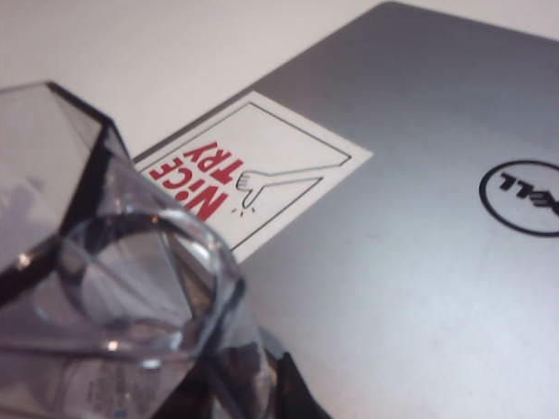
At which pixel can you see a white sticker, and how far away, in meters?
(255, 176), 0.194 meters

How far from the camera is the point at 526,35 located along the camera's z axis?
0.765ft

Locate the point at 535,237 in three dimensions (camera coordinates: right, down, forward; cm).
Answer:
(9.2, 1.0, 14.9)

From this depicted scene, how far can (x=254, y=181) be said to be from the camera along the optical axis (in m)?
0.192

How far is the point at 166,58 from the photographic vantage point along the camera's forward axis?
33.3 centimetres

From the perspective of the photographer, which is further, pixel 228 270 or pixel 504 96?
pixel 504 96

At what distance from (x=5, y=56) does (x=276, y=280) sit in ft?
1.256

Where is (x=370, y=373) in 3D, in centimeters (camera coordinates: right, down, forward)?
(2.8, 5.1, 12.9)

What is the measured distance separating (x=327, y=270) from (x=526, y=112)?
0.406ft

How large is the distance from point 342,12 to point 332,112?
164 millimetres

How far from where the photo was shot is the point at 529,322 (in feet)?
0.425

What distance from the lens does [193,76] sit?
1.006 ft

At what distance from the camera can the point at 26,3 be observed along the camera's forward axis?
1.591 ft

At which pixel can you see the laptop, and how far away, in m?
(427,263), 0.149 m

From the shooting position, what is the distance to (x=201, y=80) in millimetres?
300

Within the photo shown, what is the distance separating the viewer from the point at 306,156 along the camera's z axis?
0.647ft

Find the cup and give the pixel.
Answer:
(45, 170)

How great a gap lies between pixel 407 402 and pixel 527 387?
0.112 feet

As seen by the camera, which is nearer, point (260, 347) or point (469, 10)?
point (260, 347)

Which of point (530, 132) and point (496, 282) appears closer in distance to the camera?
point (496, 282)
